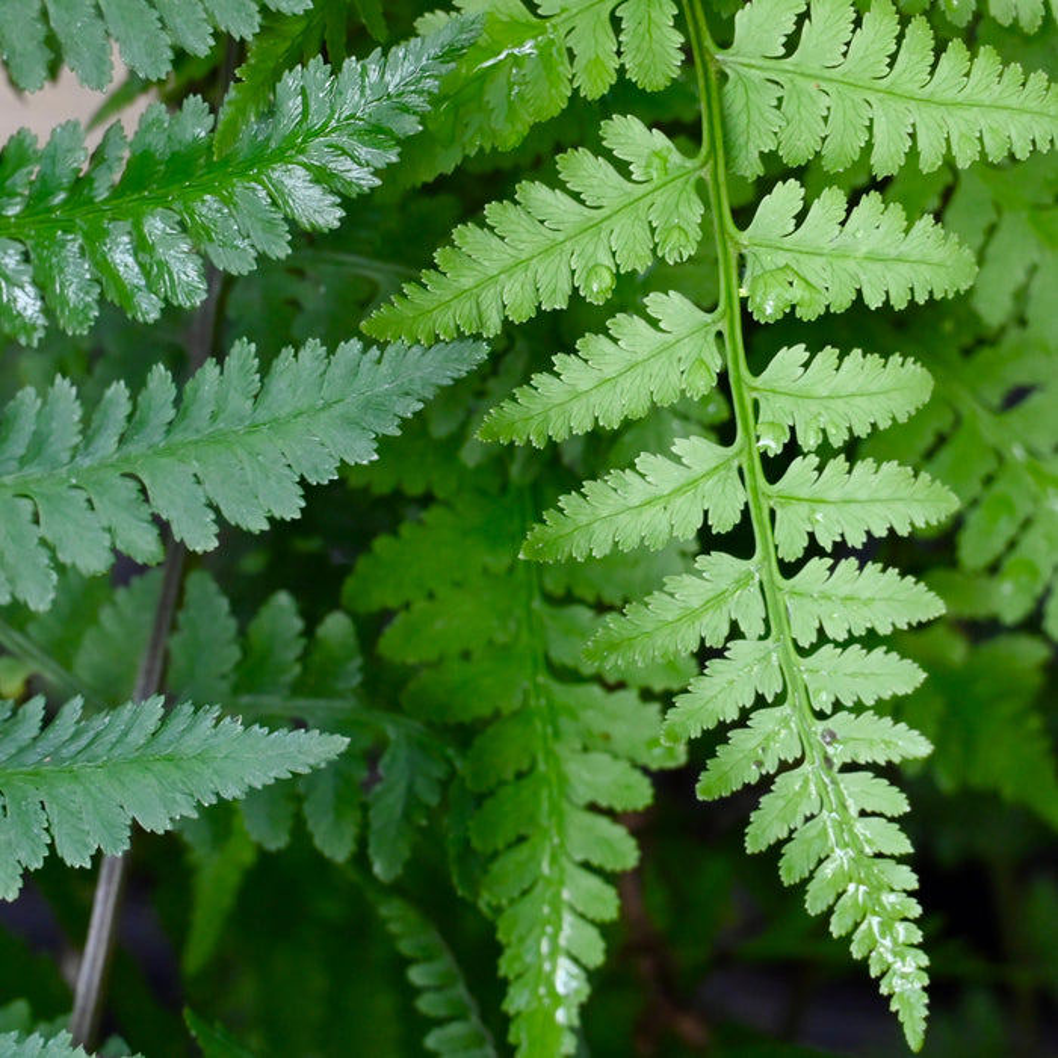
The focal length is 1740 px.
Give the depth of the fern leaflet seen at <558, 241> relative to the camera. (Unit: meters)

0.247m

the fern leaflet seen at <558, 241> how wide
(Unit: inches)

0.8in

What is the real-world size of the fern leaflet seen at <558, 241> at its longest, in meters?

0.052m

